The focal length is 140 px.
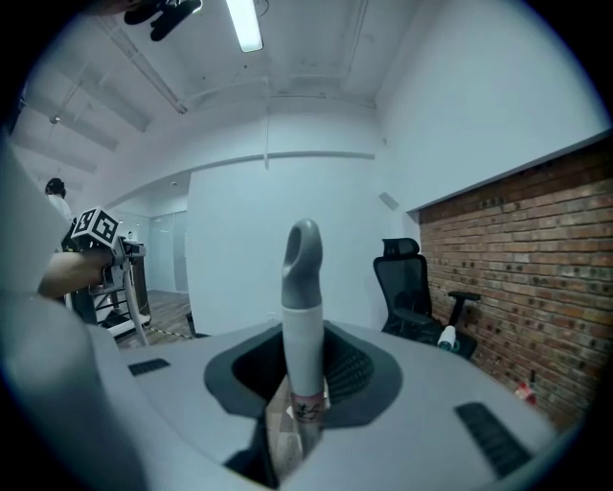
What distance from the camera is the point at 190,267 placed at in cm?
136.6

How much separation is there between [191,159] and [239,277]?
160.4cm

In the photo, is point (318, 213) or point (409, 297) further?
point (318, 213)

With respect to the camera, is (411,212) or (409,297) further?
(411,212)

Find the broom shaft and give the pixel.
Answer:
(302, 331)

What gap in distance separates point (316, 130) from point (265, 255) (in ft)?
4.980

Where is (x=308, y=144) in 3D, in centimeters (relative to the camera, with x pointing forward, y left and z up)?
(139.1, -0.2, 114.1)

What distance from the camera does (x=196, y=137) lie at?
4.422 feet

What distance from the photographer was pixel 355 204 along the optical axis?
1.444 meters

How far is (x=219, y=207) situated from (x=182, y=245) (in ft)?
9.948

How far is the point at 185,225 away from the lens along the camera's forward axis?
10.427 feet

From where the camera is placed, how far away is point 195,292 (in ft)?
4.470

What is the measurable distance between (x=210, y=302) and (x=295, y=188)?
1552 mm

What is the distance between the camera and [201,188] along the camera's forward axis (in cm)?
138.9

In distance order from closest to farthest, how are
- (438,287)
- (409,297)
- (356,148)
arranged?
1. (409,297)
2. (438,287)
3. (356,148)

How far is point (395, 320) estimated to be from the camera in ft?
2.613

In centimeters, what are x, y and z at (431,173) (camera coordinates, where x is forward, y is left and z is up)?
(89.1, -100.3, 61.3)

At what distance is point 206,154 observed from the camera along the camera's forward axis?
135.1 cm
